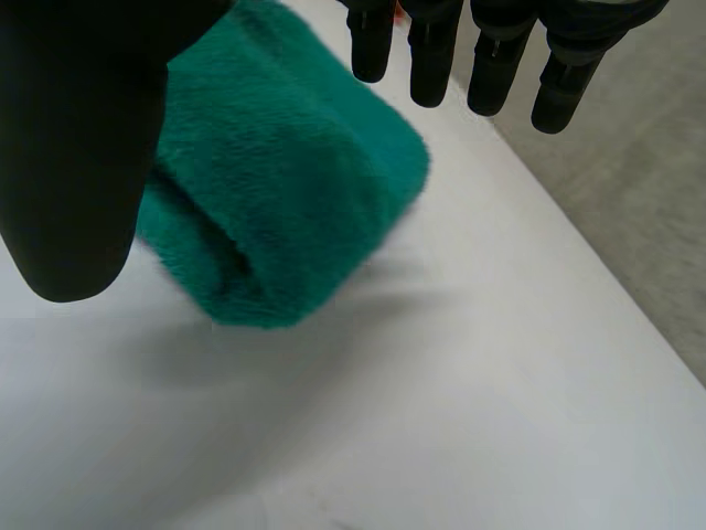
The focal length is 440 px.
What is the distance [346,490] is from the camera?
0.539 ft

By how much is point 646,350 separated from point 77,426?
500mm

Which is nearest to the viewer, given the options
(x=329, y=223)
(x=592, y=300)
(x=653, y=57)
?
(x=329, y=223)

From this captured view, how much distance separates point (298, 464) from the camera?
6.33 inches

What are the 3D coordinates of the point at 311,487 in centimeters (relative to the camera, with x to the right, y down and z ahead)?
(-1.4, 8.3, 15.8)

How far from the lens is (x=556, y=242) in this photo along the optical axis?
488mm

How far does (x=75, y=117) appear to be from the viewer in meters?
0.06

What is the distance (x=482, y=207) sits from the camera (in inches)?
16.59

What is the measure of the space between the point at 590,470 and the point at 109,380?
0.863ft

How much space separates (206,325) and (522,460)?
17.6cm

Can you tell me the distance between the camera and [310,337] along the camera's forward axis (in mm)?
201

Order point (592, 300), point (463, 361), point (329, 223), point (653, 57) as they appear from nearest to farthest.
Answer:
point (329, 223)
point (463, 361)
point (592, 300)
point (653, 57)

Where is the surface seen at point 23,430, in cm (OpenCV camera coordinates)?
(-9.5, 4.9, 12.5)

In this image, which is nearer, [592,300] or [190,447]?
[190,447]

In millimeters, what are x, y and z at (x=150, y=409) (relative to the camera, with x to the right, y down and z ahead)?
(-67, 50, 146)

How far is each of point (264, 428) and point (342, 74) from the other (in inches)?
9.00

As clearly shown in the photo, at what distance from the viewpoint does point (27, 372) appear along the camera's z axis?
13.4 cm

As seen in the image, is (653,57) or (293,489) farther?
(653,57)

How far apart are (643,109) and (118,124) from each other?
626 millimetres

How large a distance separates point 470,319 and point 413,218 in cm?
8.7

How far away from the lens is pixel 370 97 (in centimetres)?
29.1

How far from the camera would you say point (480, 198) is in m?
0.43

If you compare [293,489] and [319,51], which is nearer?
[293,489]
